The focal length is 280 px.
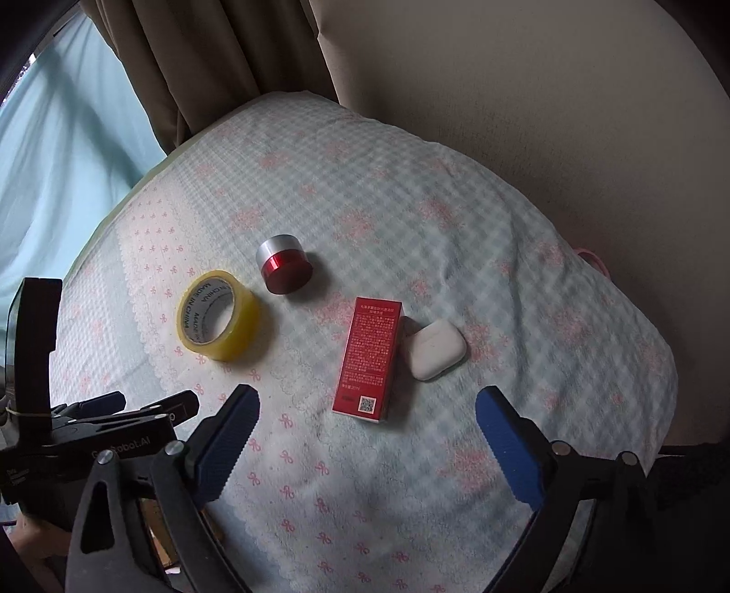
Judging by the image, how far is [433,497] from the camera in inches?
8.25

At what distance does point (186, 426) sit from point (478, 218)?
0.44 metres

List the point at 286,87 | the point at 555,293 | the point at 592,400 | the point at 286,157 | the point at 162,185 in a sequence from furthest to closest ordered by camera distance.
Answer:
the point at 286,87, the point at 162,185, the point at 286,157, the point at 555,293, the point at 592,400

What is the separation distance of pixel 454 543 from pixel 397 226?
348mm

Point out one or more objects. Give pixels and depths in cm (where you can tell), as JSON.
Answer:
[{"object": "silver lid", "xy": [278, 247], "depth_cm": 27.4}, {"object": "beige wall", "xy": [548, 91]}, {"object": "red box", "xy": [371, 358], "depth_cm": 23.4}, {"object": "white earbud case", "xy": [434, 349], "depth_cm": 24.9}, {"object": "brown curtain", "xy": [205, 55]}]

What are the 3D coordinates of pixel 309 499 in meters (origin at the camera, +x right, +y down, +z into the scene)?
(-0.056, 0.185, 0.229)

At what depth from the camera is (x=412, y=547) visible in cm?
19.4

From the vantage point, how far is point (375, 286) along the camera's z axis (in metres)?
0.30

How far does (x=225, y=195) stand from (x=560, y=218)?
599 millimetres

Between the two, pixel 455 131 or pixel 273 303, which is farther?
pixel 455 131

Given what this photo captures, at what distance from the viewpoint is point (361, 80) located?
547 millimetres

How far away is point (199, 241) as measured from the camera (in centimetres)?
35.8

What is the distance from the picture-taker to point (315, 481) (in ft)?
0.77

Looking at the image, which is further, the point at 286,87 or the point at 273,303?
the point at 286,87

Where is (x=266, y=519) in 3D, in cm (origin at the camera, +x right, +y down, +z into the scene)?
(-10.5, 21.9, 22.3)

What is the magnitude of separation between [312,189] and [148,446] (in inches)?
13.86

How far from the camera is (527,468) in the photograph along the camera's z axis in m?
0.06

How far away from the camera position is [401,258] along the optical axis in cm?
30.1
